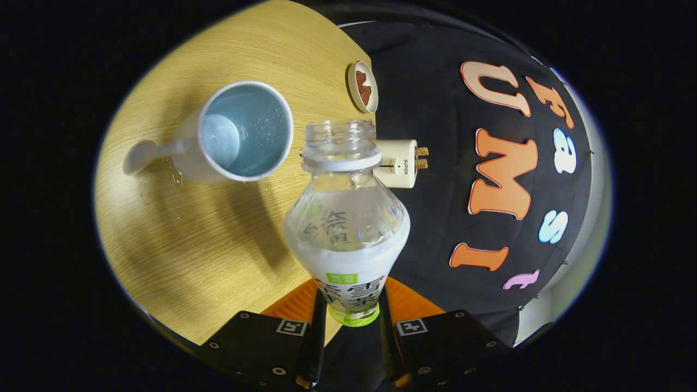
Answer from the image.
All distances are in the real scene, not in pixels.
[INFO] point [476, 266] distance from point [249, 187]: 86.8 centimetres
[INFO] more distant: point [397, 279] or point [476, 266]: point [397, 279]
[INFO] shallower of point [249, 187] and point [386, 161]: point [249, 187]
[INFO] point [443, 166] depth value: 56.9 centimetres
